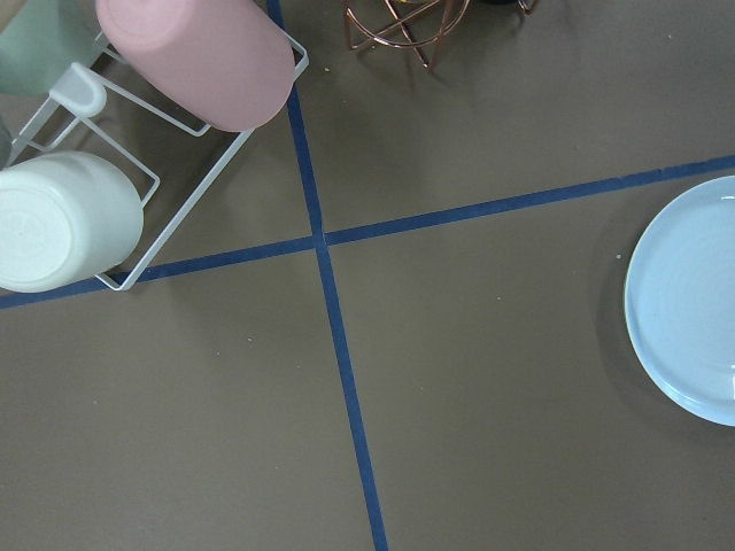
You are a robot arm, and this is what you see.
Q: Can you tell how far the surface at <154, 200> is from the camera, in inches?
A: 15.7
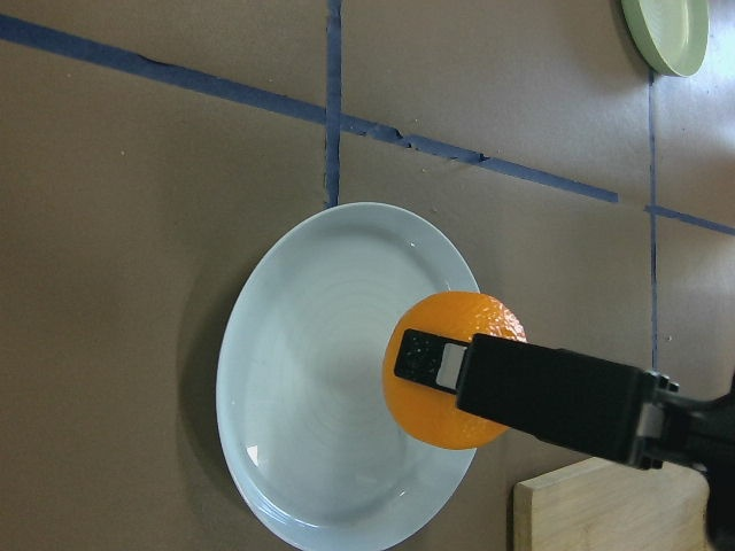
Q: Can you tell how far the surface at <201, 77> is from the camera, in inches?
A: 10.0
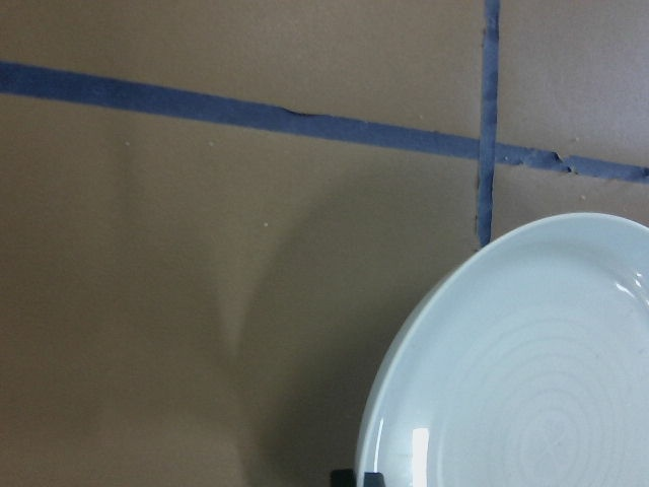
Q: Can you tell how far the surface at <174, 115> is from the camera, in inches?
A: 6.4
